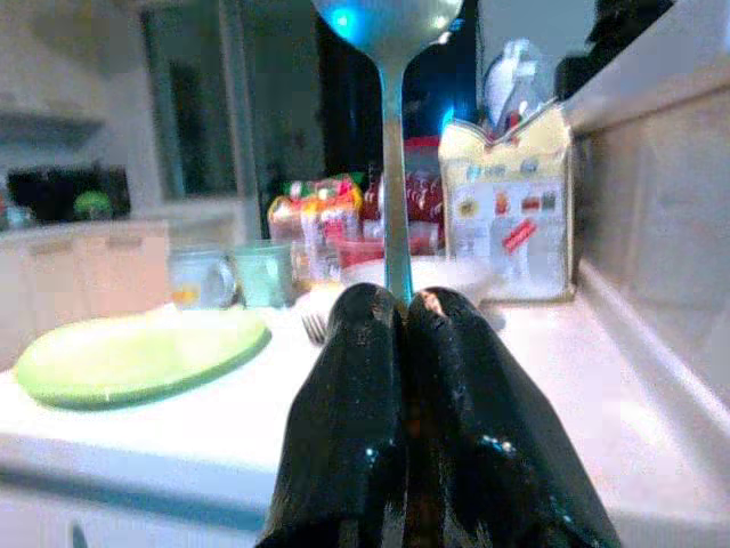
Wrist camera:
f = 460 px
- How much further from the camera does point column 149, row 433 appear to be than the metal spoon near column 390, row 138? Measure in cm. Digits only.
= 20
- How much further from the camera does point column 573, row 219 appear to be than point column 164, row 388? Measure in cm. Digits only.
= 16
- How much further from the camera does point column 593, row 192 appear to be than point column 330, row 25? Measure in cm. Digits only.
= 39
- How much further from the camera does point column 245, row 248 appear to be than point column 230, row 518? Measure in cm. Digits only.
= 33
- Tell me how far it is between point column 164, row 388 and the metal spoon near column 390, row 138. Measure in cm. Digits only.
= 32
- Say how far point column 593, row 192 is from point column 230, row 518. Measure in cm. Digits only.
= 49
